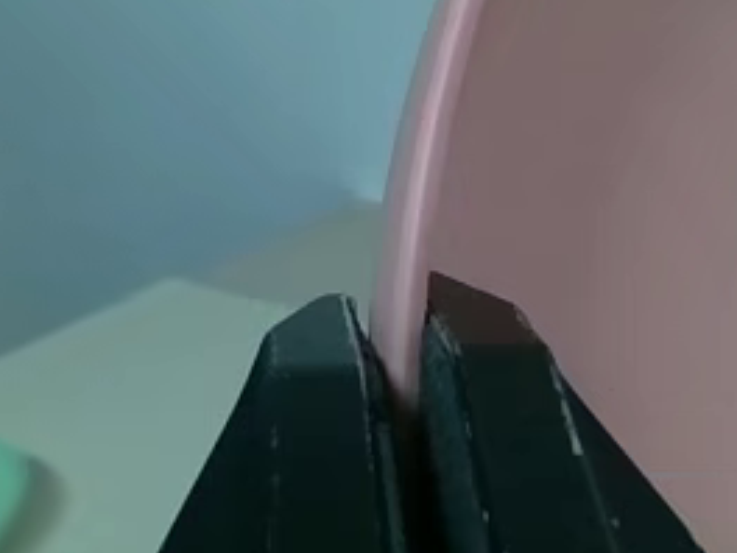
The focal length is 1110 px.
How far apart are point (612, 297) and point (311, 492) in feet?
0.21

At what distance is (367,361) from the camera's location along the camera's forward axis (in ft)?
0.26

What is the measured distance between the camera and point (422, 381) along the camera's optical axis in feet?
0.27

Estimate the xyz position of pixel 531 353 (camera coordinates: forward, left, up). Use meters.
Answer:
(0.078, -0.011, -0.005)

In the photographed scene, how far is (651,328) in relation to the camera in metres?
0.12

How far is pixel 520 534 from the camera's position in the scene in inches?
2.60

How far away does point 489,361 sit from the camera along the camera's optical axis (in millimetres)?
77

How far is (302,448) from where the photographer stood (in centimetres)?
7.0

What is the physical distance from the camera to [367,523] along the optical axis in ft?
0.21

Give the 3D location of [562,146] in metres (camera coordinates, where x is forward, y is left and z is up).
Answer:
(0.115, -0.020, 0.013)

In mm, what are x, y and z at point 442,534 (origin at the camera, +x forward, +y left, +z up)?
(73, -5, -17)

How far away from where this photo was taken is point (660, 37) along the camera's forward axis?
0.13 metres

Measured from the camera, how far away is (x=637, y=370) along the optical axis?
0.12 metres

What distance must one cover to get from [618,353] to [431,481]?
0.169 feet

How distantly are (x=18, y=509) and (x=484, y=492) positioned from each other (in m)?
0.59
